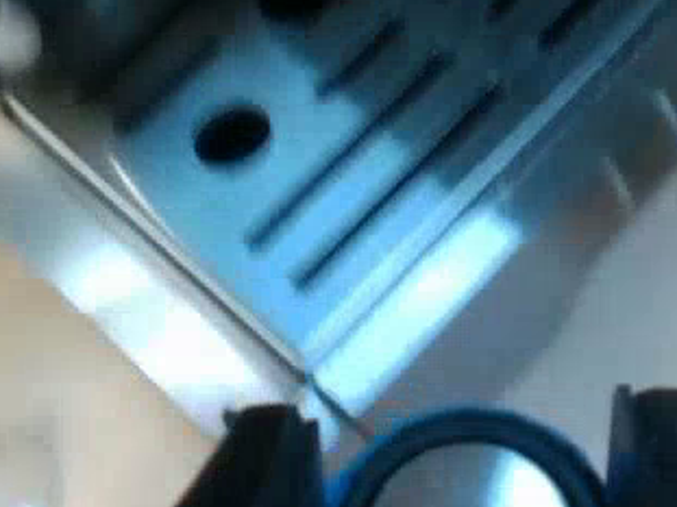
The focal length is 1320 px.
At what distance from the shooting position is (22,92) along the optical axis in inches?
12.74

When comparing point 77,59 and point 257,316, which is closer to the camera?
point 257,316

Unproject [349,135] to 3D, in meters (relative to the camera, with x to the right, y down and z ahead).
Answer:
(0.002, -0.027, 0.297)

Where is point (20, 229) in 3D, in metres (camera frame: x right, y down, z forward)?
(-0.074, -0.006, 0.314)

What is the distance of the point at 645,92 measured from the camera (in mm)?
291

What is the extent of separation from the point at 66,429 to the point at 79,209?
0.07 metres

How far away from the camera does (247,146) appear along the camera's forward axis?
30.2cm

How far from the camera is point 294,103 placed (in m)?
0.30

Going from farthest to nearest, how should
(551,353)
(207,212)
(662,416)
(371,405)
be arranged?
1. (551,353)
2. (207,212)
3. (371,405)
4. (662,416)

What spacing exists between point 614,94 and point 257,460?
0.669 feet

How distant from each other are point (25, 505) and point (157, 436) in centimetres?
3.5

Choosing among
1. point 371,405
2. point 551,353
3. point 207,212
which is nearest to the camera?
point 371,405

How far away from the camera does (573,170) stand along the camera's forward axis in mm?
287

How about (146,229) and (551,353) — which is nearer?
(146,229)

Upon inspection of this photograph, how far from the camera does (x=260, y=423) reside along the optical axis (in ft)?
0.37

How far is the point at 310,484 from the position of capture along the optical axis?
0.11m

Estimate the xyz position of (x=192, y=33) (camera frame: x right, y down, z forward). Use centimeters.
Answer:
(-3.5, -5.3, 31.9)

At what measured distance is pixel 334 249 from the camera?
0.29 meters

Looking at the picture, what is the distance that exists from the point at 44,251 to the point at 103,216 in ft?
0.05

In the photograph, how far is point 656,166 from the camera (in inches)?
12.00

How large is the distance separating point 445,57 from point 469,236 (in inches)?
1.76

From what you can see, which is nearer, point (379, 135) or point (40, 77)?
point (379, 135)

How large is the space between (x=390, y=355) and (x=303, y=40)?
8.2 centimetres
